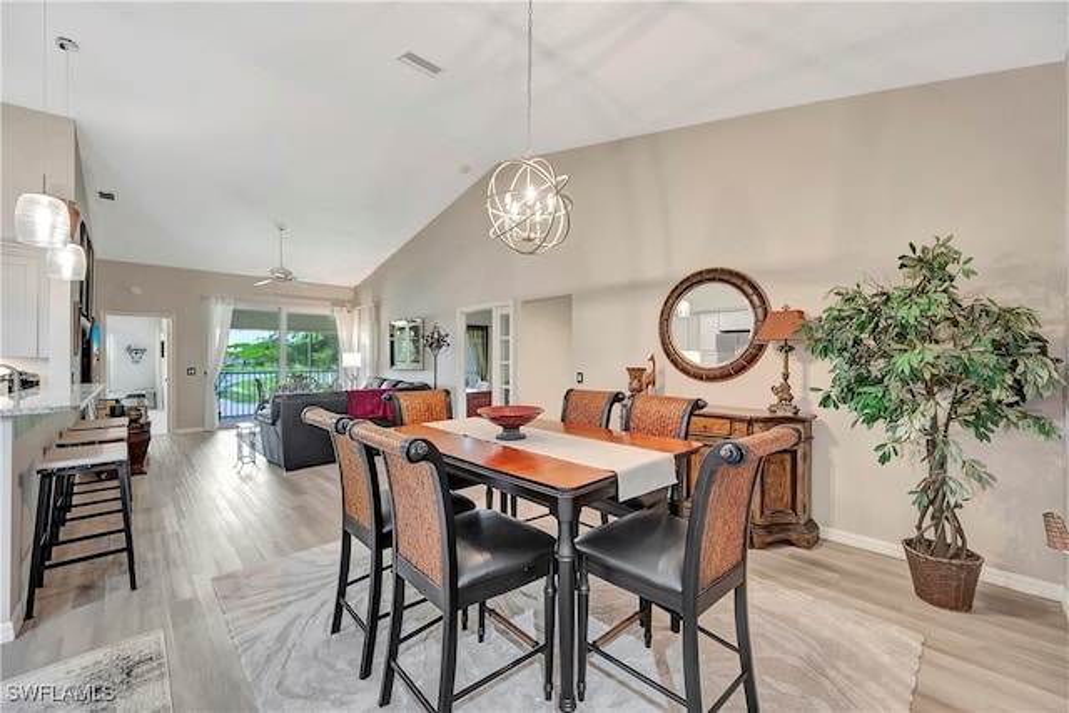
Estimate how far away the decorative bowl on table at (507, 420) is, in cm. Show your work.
Opposite edges: (479, 410), (543, 410)
Physical size ≈ 32.8 cm
Size in the image = 543 - 479 = 64 px
Focal length ≈ 460 px
Depth = focal length · physical size / size in the image = 460 · 32.8 / 64 = 235.7 cm
